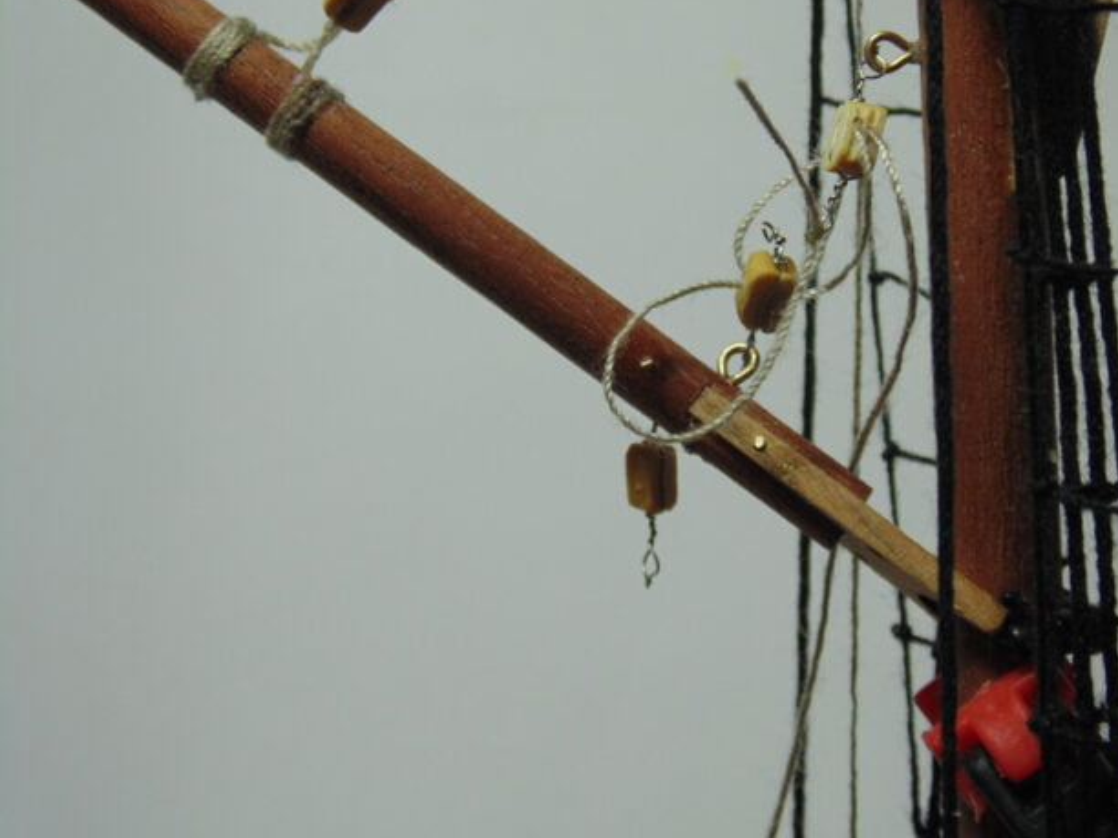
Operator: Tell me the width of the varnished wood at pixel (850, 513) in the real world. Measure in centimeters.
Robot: 0.3 cm
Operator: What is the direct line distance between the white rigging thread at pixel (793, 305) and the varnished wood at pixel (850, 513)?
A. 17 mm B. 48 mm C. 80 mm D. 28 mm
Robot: A
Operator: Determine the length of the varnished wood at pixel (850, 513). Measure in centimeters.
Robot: 2.9 cm
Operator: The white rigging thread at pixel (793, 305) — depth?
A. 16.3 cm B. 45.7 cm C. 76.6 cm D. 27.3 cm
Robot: A
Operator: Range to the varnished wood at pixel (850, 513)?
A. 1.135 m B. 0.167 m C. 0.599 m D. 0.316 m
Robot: B
